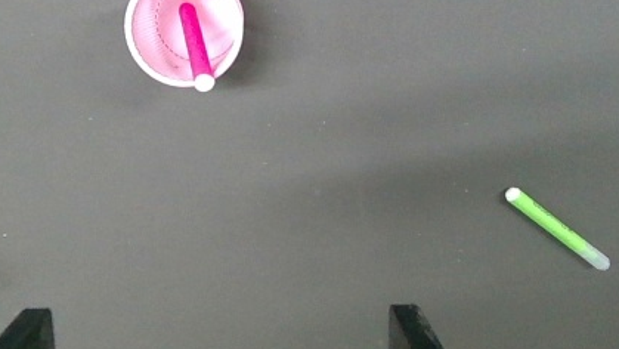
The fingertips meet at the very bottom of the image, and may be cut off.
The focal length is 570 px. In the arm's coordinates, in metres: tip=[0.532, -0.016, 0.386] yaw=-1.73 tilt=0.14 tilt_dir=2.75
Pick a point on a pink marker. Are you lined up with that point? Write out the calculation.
Pink marker: pixel (201, 68)
Spot straight below the gripper: (261, 101)
Error right in the image ≈ -0.042 m
Error up in the image ≈ 0.045 m
Image right, in the arm's axes = (cos(yaw), sin(yaw)) = (cos(-1.73), sin(-1.73)) = (-0.159, -0.987)
Image up, in the arm's axes = (-sin(yaw), cos(yaw)) = (0.987, -0.159)
Move = error right × image right + error up × image up = -0.042 × (-0.159, -0.987) + 0.045 × (0.987, -0.159) = (0.051, 0.034) m
Target = tip + move = (0.532, -0.016) + (0.051, 0.034) = (0.583, 0.018) m
Distance to move = √(0.051² + 0.034²) = 0.061 m
Lined up (within 0.02 m)? 0.061 ≥ 0.02, so no
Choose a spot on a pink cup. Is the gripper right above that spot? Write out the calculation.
Pink cup: pixel (155, 36)
Spot straight below the gripper: (261, 101)
Error right in the image ≈ -0.092 m
Error up in the image ≈ 0.065 m
Image right, in the arm's axes = (cos(yaw), sin(yaw)) = (cos(-1.73), sin(-1.73)) = (-0.159, -0.987)
Image up, in the arm's axes = (-sin(yaw), cos(yaw)) = (0.987, -0.159)
Move = error right × image right + error up × image up = -0.092 × (-0.159, -0.987) + 0.065 × (0.987, -0.159) = (0.079, 0.080) m
Target = tip + move = (0.532, -0.016) + (0.079, 0.080) = (0.611, 0.064) m
Distance to move = √(0.079² + 0.080²) = 0.112 m
Lined up (within 0.02 m)? 0.112 ≥ 0.02, so no
